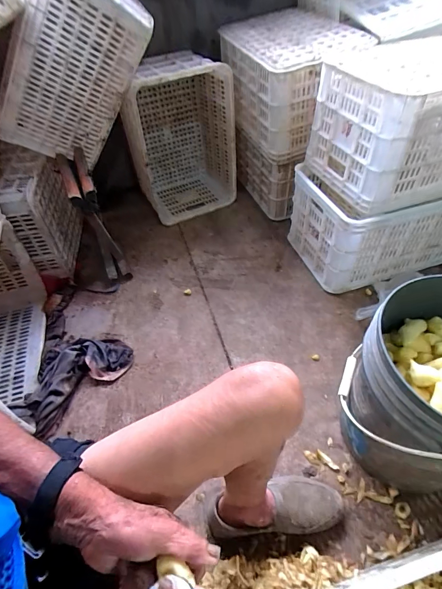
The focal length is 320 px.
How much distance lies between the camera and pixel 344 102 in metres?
0.830

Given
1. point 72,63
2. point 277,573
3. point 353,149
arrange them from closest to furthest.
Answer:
point 277,573 → point 353,149 → point 72,63

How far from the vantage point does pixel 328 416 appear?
0.798 m

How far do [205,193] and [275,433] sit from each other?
1.308 meters

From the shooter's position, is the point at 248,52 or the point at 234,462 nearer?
the point at 234,462

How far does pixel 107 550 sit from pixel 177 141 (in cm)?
145.9

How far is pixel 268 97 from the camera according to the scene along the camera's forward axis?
102.4cm

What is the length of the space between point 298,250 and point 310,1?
3.500 ft

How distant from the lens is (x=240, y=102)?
3.966 ft

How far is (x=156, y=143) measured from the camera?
1.401 m

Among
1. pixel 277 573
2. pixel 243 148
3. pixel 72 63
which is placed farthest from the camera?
pixel 243 148

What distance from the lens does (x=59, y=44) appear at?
0.919 metres

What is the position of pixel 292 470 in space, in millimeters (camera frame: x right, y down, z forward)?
(162, 399, 718)

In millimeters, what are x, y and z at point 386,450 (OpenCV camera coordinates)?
(304, 286, 578)

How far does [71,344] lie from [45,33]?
860 millimetres

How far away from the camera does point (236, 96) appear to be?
1245 mm

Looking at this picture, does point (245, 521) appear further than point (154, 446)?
Yes

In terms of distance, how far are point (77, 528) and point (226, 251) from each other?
40.25 inches

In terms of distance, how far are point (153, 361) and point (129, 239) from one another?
2.045 ft

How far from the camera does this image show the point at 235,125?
1.326 meters

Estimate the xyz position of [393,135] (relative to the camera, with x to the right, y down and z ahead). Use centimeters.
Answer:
(38.6, -35.4, 71.8)

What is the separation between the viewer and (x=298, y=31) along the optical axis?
1079 millimetres

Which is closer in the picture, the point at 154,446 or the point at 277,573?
the point at 154,446
